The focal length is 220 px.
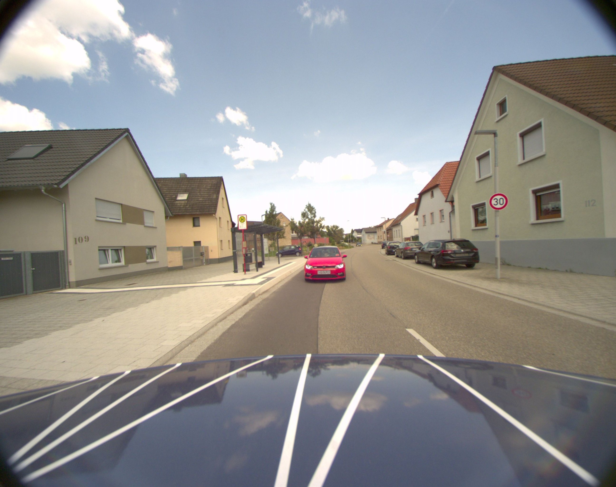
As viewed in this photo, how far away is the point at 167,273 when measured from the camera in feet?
53.0

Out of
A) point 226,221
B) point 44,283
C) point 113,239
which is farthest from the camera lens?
point 226,221

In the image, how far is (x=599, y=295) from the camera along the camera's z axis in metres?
5.42

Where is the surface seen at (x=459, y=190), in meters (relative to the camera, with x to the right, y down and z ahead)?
(10.00, -3.70, 14.41)

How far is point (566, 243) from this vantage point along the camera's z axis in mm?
8229

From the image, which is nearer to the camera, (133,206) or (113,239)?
(113,239)

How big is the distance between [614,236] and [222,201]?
95.1 feet

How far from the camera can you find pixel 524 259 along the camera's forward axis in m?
9.99

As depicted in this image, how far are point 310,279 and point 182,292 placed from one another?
503cm

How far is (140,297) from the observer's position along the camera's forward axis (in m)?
7.72

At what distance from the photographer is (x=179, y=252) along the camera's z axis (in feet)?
58.6

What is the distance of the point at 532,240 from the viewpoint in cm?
961

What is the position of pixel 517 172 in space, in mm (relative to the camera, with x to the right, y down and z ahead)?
(9757, -3407, 10116)

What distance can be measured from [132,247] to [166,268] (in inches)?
144

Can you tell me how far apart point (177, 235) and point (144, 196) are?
8.74 metres

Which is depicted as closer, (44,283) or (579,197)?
(579,197)

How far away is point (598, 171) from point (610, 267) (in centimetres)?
318

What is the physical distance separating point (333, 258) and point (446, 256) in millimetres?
5337

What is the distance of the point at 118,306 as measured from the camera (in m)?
6.51

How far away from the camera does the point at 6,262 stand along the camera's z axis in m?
8.30

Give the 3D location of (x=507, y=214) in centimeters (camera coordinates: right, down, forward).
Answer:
(991, -157, 1081)

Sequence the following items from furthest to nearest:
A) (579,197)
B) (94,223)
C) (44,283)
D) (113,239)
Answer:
(113,239)
(94,223)
(44,283)
(579,197)

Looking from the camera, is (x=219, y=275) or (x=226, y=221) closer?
(x=219, y=275)
